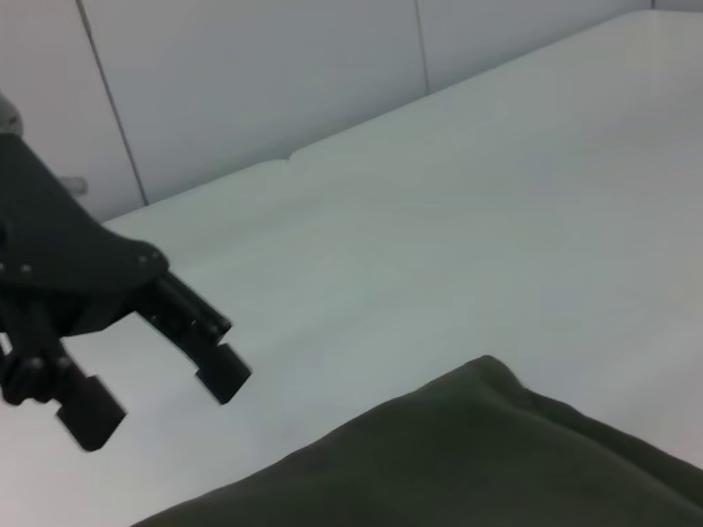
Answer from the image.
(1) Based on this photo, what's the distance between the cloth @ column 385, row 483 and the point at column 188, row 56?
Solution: About 0.577 metres
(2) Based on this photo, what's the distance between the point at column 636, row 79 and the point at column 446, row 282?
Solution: About 0.457 metres
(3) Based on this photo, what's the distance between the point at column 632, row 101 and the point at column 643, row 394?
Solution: About 0.490 metres
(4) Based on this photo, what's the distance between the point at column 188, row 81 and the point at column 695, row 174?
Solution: About 0.505 metres
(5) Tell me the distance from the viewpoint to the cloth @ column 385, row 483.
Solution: About 0.422 metres
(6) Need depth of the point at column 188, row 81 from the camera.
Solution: About 0.862 metres
